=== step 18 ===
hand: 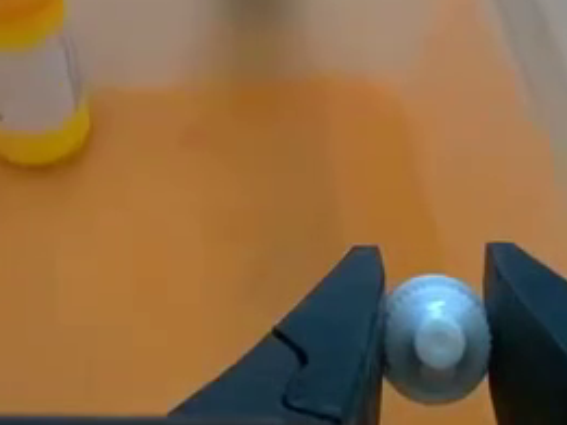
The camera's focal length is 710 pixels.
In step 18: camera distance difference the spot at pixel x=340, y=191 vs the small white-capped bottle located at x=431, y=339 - 17.1 cm.
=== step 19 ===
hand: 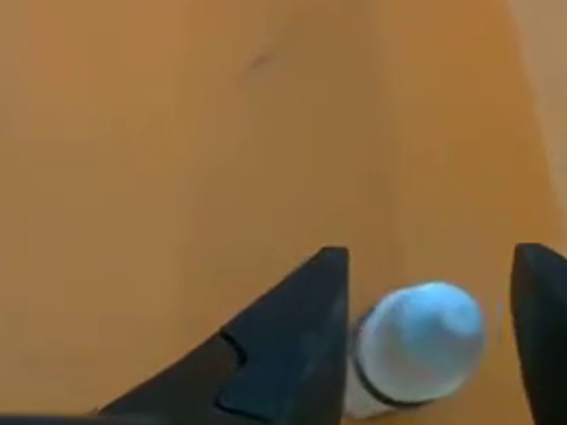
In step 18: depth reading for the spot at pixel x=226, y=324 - 23.1 cm.
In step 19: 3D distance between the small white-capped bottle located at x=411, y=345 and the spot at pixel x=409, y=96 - 8.0 cm.
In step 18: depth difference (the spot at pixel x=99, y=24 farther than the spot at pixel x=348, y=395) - 23.4 cm.
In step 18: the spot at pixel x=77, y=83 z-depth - 23.9 cm.
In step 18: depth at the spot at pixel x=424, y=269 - 24.9 cm.
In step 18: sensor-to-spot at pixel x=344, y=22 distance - 31.4 cm.
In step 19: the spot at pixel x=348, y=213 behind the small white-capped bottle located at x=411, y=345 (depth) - 4.8 cm.
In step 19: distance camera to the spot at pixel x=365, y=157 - 16.0 cm.
